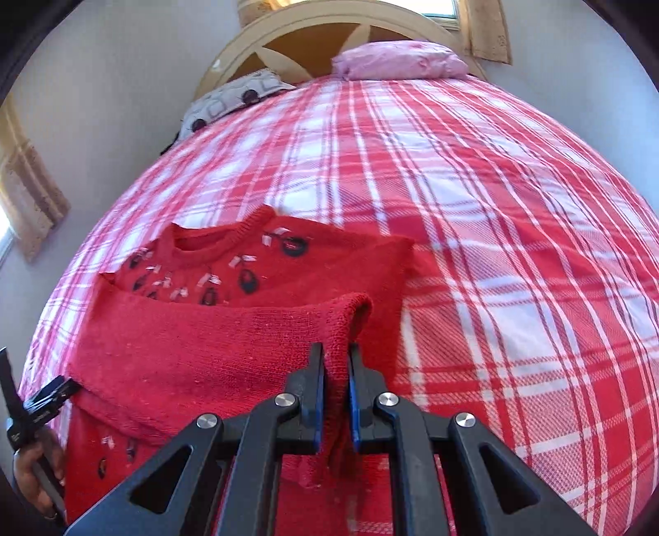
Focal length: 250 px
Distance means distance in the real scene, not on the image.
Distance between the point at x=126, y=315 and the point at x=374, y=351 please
Somewhere around 26.4 cm.

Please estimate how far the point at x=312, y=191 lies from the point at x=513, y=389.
Around 26.7 cm.

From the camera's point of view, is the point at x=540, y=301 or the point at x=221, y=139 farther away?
The point at x=221, y=139.

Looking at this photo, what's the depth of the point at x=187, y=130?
I'd say 88.4 cm.

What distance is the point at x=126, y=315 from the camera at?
The depth is 21.1 cm.

